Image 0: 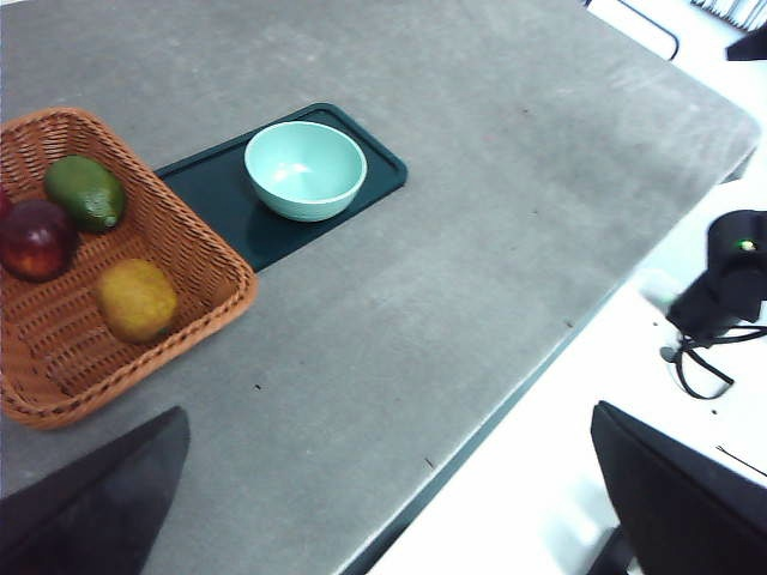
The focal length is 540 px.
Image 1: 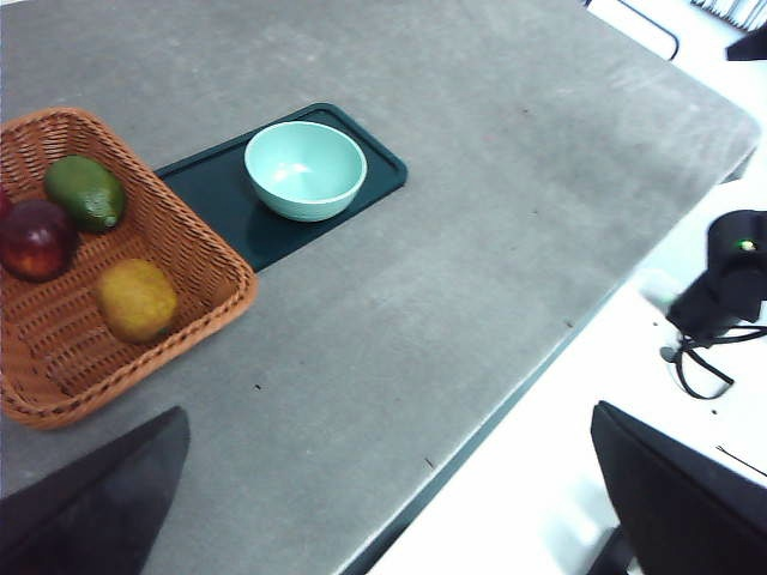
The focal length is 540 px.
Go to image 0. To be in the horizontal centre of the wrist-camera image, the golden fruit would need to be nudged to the right.
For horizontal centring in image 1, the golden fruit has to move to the right.
